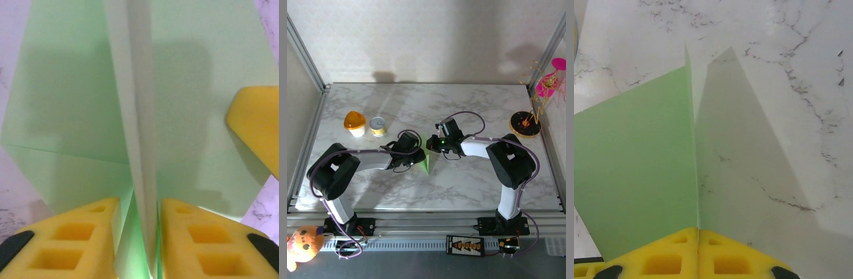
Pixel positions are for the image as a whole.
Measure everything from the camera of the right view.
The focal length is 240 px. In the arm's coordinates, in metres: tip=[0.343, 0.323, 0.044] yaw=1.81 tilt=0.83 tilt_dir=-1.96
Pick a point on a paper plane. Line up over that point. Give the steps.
Paper plane: at (636, 171)
Spot straight below the gripper: (739, 225)
Gap right in the image ≈ -0.043 m
Gap up in the image ≈ 0.025 m
Image right, in the arm's axes = (cos(yaw), sin(yaw)) = (cos(1.81), sin(1.81)) = (-0.237, 0.972)
Image up, in the arm's axes = (-sin(yaw), cos(yaw)) = (-0.972, -0.237)
Move = gap right × image right + gap up × image up = -0.043 × (-0.237, 0.972) + 0.025 × (-0.972, -0.237) = (-0.014, -0.048) m
Goal = tip + move = (0.343, 0.323) + (-0.014, -0.048) = (0.329, 0.275) m
Length of the move = √((-0.014)² + (-0.048)²) = 0.050 m
Lined up already (within 0.02 m)? 0.050 ≥ 0.02, so no
